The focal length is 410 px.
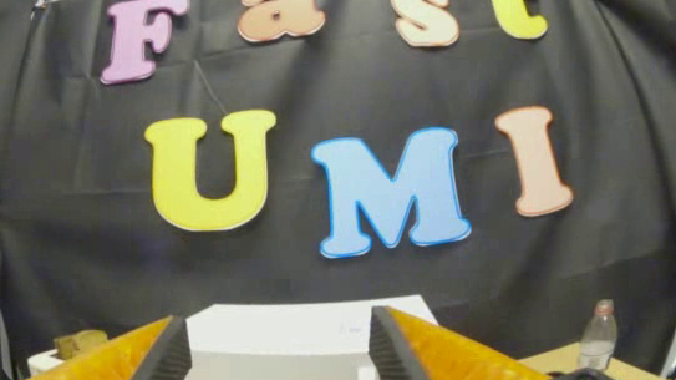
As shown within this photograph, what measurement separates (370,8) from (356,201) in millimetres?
675

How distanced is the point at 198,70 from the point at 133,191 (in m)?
0.440

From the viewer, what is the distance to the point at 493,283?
936mm

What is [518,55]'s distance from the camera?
1.076m

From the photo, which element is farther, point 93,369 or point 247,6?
point 247,6

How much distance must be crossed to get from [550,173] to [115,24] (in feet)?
4.791

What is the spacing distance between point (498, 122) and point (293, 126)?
561 millimetres

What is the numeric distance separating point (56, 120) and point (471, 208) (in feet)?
3.991

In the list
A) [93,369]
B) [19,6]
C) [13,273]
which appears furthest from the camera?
[19,6]

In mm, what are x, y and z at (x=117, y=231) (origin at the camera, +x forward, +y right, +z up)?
(909, -558, -137)

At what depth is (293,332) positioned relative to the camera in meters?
0.607

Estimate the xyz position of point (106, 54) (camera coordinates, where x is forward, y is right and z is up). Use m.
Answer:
(1.051, -0.738, 0.485)

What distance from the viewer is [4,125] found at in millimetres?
897

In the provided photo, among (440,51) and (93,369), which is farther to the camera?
(440,51)

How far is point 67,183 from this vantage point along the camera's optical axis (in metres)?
0.918

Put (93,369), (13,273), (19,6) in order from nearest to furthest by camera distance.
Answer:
(93,369), (13,273), (19,6)

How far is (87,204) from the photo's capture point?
911 millimetres

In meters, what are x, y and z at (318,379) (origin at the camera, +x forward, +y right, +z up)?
(0.495, -0.015, -0.298)

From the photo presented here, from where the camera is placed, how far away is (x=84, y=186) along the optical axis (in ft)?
3.029

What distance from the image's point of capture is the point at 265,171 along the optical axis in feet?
3.175

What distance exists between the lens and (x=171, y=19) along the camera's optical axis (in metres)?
1.098

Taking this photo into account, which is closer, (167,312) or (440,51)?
(167,312)

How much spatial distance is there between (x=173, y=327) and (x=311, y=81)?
985 millimetres
